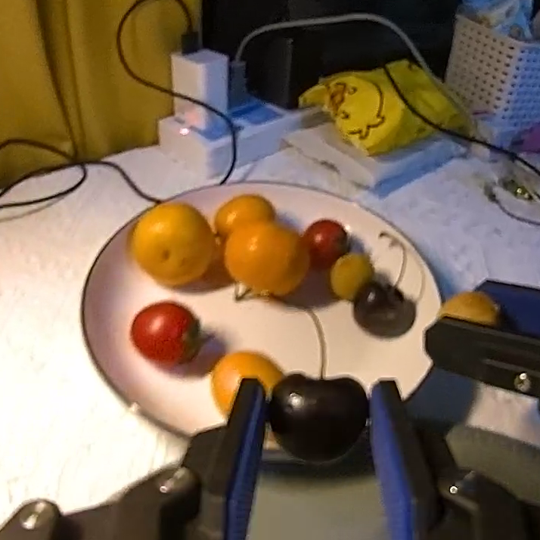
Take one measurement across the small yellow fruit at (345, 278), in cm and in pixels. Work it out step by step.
Physical size ≈ 2.6 cm
Endpoints: (333, 293), (366, 256)
Apparent size = √((366 - 333)² + (293 - 256)²) = 50 px
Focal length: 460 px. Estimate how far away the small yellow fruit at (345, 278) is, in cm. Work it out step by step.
Depth = focal length · physical size / apparent size = 460 · 2.6 / 50 = 23.9 cm
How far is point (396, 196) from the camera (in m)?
0.346
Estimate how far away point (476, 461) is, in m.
0.191
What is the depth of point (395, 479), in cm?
8.3
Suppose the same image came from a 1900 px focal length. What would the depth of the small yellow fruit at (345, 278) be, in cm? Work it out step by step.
Depth = focal length · physical size / apparent size = 1900 · 2.6 / 50 = 98.8 cm
